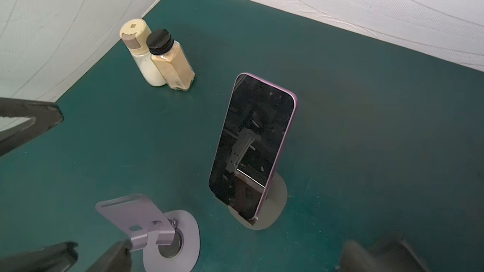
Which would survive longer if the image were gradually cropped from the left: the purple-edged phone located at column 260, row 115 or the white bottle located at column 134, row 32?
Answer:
the purple-edged phone
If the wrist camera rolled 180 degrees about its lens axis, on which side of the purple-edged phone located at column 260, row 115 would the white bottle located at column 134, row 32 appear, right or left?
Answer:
right
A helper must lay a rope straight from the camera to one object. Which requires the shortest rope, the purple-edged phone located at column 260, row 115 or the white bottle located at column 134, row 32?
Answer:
the purple-edged phone
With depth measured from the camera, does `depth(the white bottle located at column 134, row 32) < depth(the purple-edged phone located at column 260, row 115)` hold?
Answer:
no
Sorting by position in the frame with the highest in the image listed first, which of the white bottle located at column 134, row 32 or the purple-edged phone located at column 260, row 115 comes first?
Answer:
the white bottle
